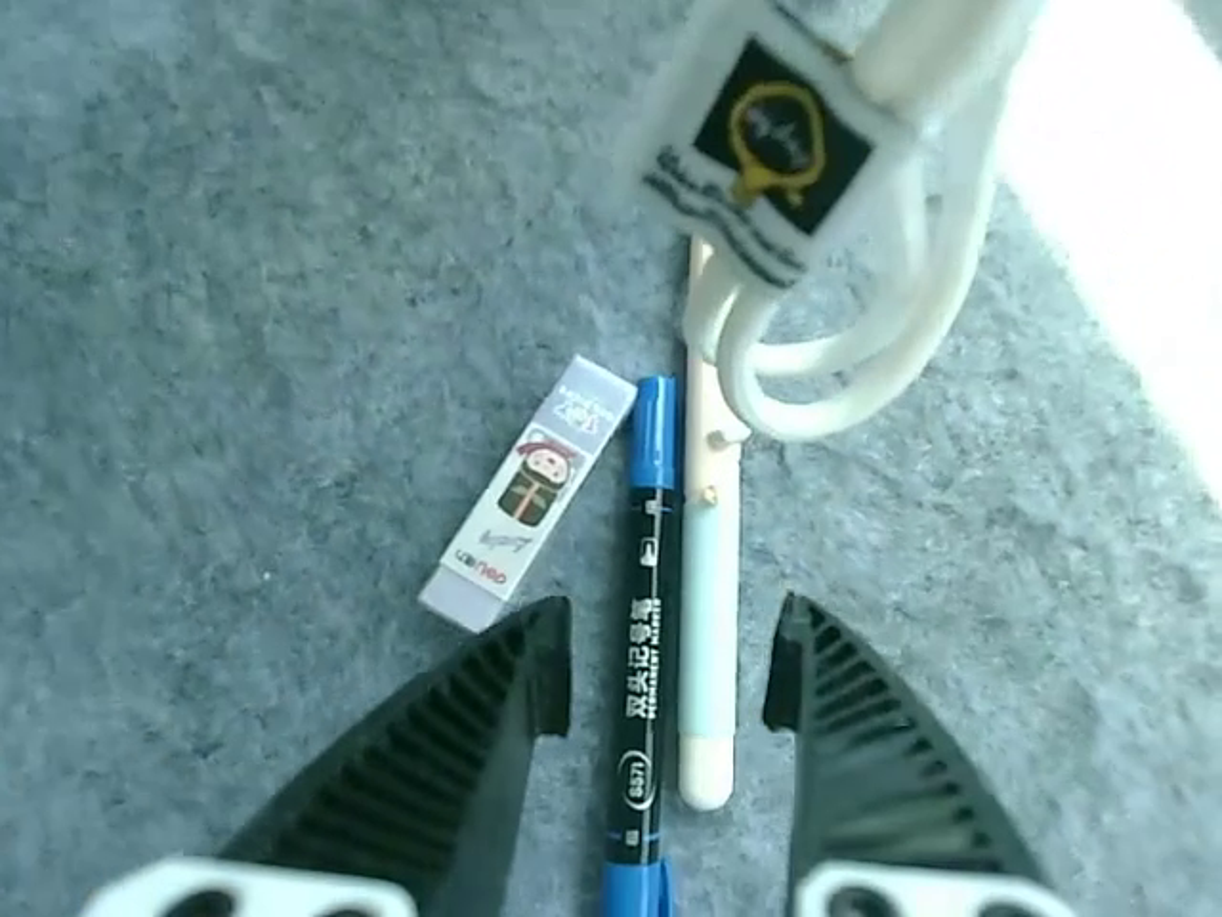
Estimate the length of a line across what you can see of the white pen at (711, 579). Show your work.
Actual size ≈ 1.2 cm
Endpoints: (682, 578), (737, 580)
Size in the image = sqrt((737 - 682)^2 + (580 - 578)^2) = 55 px
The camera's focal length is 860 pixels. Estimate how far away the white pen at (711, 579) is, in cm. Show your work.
Depth = focal length * actual size / size in the image = 860 * 1.2 / 55 = 18.8 cm
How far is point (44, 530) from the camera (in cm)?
17.7
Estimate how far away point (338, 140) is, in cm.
20.0
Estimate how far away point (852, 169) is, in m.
0.087
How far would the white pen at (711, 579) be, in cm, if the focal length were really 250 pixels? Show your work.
Depth = focal length * actual size / size in the image = 250 * 1.2 / 55 = 5.5 cm
